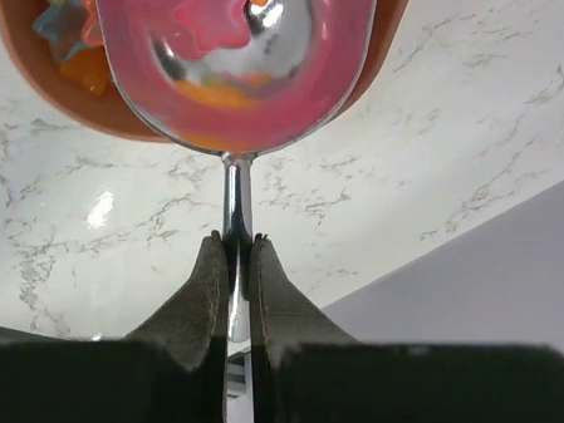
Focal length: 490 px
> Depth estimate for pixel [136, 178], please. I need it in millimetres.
232 mm.
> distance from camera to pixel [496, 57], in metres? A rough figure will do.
0.20 m.
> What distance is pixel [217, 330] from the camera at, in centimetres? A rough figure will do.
8 cm.
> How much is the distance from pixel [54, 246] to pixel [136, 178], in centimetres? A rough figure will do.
8 cm.
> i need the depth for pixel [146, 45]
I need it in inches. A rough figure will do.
4 in.
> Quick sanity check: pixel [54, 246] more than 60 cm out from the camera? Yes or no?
No.
